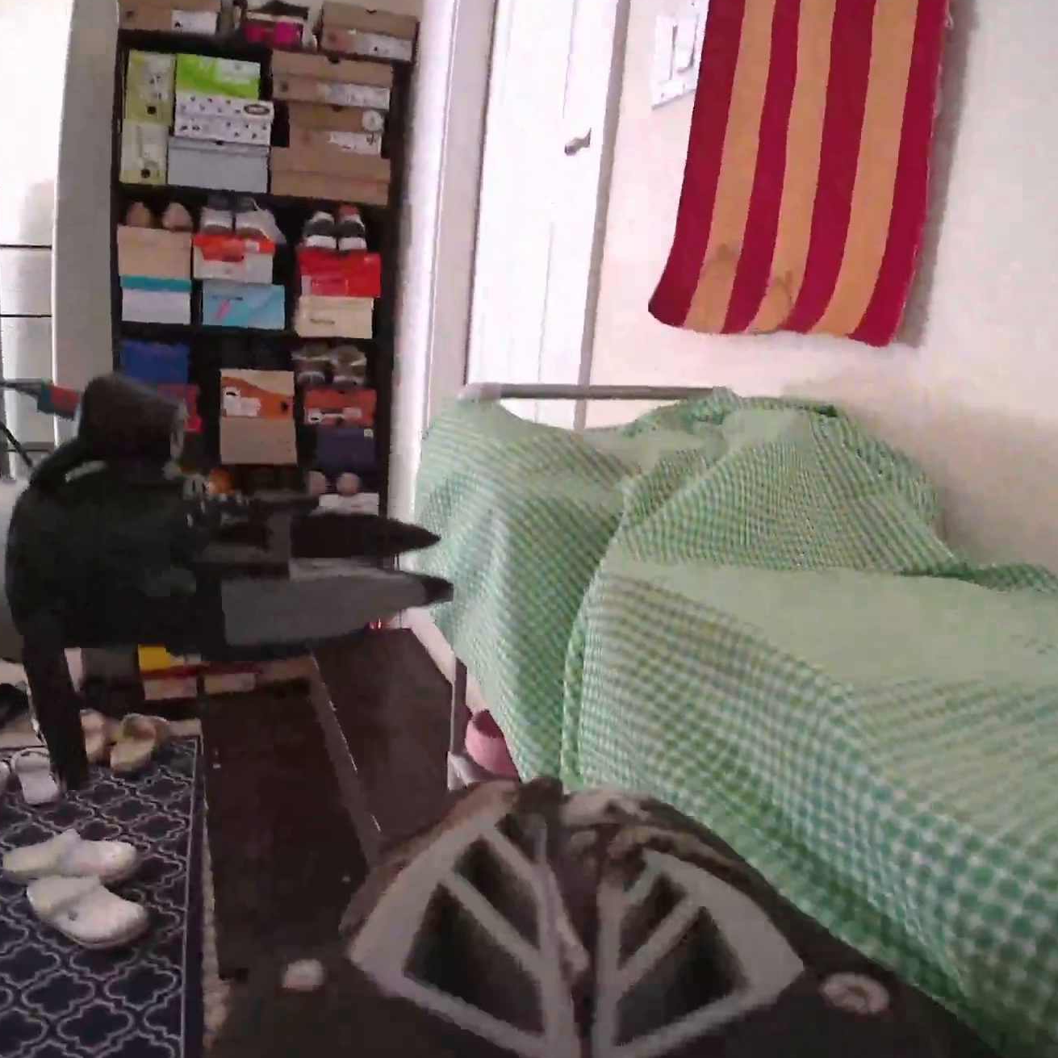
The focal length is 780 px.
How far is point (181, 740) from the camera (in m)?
2.09
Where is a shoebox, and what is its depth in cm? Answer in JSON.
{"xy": [328, 80], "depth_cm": 183.0}
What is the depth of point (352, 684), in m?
1.77
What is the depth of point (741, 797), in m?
0.26
